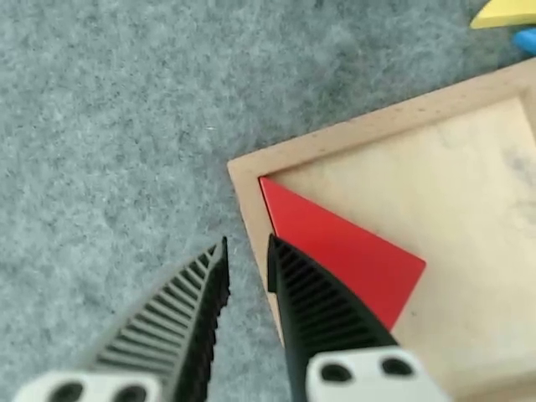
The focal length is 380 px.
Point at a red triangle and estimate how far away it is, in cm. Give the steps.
Position in the image: (344, 251)
Opposite edges: (273, 224), (408, 296)
Apparent span = sqrt((408 - 273)**2 + (296 - 224)**2) = 153 px
Real span ~ 5.5 cm
Distance from the camera = focal length * real span / apparent span = 380 * 5.5 / 153 = 13.7 cm
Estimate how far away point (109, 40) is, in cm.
16.8
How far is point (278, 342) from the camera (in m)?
0.152
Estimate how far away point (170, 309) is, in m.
0.094
